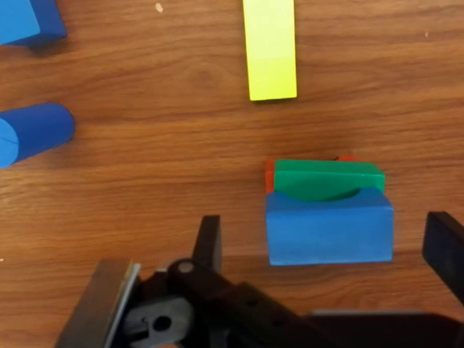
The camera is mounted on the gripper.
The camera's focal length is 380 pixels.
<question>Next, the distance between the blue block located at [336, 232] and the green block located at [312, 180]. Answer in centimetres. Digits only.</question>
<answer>3.6</answer>
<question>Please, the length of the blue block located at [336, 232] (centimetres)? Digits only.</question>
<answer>6.0</answer>
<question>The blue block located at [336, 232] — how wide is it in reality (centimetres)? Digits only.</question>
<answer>3.0</answer>
